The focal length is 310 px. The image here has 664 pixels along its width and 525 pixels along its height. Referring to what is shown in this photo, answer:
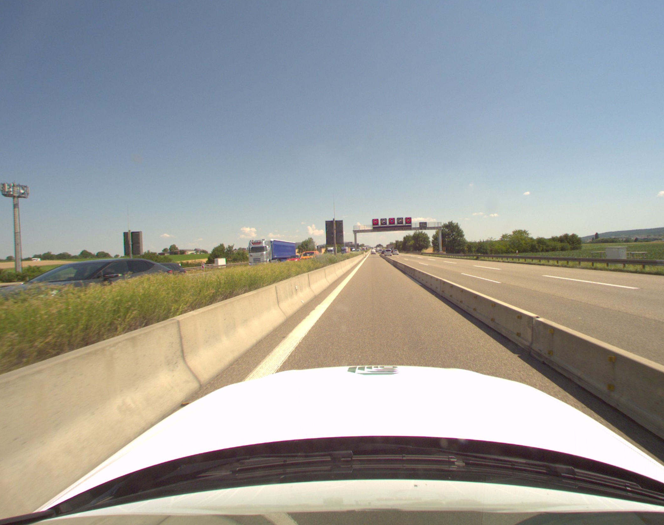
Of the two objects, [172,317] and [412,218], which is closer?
[172,317]

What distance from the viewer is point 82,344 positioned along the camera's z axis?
3.16 m

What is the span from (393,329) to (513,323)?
2.16 metres

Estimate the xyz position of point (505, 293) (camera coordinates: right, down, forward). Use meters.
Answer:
(5.94, 1.05, 9.86)

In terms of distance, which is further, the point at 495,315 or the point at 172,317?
the point at 495,315

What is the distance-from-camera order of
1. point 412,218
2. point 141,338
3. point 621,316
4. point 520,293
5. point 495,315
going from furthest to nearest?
1. point 412,218
2. point 520,293
3. point 621,316
4. point 495,315
5. point 141,338

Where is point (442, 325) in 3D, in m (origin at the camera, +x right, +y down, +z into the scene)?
(2.24, 1.25, 6.01)

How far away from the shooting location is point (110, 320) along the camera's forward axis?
3.84 metres

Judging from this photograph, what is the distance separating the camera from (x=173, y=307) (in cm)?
438

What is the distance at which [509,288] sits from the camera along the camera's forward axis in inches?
436

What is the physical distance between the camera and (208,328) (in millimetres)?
4367

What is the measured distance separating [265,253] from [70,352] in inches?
1615

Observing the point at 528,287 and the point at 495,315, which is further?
the point at 528,287

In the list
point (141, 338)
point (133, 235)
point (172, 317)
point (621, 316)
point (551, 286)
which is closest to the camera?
point (141, 338)

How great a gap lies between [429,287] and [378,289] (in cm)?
203

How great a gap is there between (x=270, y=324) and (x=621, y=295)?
34.6 feet

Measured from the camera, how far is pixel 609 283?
37.7ft

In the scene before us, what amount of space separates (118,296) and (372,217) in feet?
222

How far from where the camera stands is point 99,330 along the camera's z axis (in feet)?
11.9

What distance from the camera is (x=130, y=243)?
35.1m

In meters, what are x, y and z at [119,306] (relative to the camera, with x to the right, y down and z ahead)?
(-2.57, 0.52, 4.15)

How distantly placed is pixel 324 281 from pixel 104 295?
946cm

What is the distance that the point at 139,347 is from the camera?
3154mm
